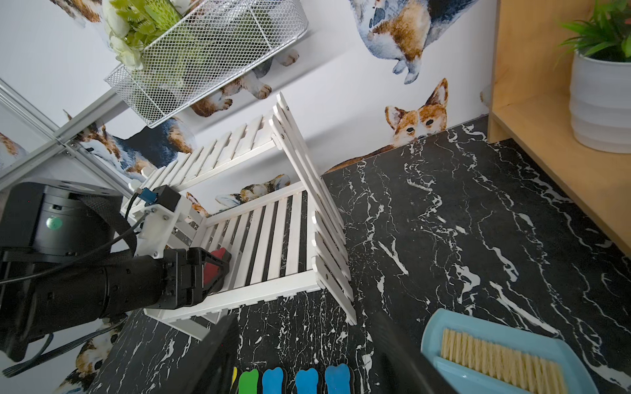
(1) How far is it from the fingertips to the light-blue dustpan @ 443,319?
Solution: approximately 30.3 centimeters
